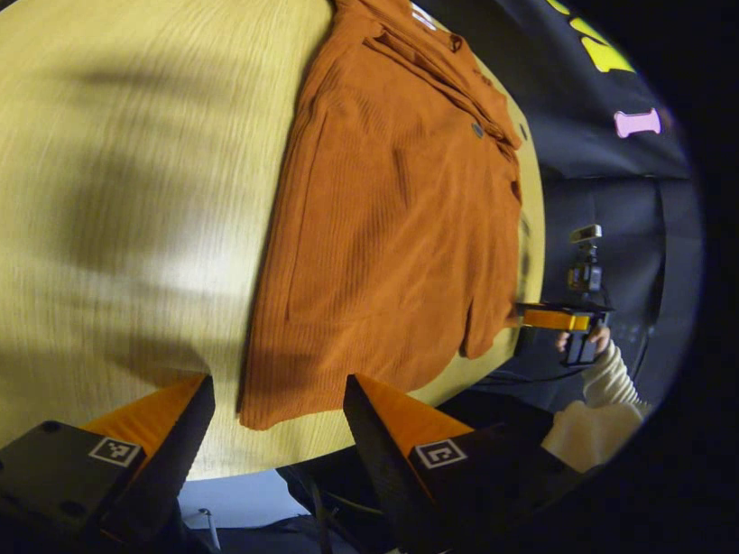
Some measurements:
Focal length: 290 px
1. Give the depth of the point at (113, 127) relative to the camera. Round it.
3 inches
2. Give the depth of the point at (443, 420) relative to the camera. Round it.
4 inches
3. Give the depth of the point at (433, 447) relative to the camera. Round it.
3 inches
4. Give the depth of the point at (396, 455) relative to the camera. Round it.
3 inches
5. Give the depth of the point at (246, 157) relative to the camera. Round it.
5 inches
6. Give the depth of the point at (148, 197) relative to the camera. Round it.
4 inches
